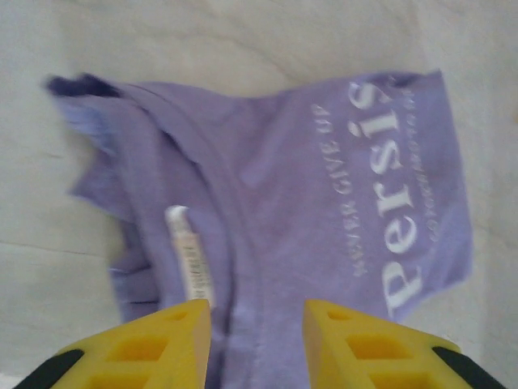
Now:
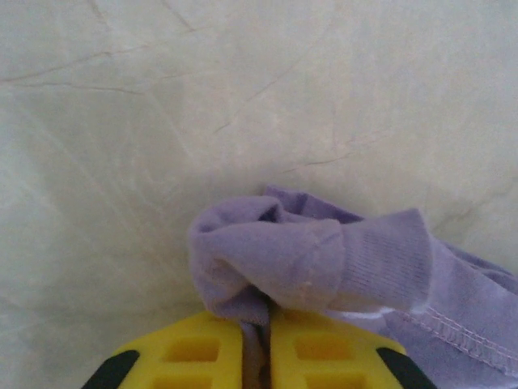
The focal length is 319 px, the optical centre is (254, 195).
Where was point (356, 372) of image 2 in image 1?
on the gripper
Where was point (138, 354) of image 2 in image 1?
on the gripper
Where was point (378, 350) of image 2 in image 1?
on the gripper
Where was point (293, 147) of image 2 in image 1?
[340, 44]
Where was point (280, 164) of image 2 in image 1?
[336, 48]
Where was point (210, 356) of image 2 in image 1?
on the gripper
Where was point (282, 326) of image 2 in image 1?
on the gripper
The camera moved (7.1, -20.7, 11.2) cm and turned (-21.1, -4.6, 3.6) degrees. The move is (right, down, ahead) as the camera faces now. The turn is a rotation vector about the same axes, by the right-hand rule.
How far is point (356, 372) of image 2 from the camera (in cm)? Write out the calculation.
Same point in image 1: it moves with the camera, so can't triangulate
Depth ~ 5.7 cm
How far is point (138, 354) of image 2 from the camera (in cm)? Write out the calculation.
Same point in image 1: it moves with the camera, so can't triangulate
Depth ~ 6.2 cm
